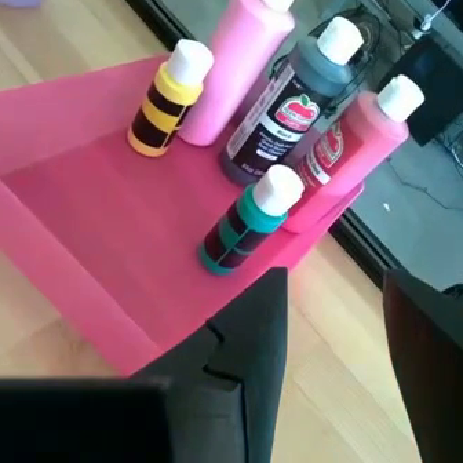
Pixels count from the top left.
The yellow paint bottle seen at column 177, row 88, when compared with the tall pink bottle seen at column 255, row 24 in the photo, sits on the left.
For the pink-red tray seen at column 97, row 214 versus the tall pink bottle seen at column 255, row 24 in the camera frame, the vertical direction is down.
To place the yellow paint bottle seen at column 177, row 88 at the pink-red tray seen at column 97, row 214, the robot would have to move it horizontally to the left in the image.
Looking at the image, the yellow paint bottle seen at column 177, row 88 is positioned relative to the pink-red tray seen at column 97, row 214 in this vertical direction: up.
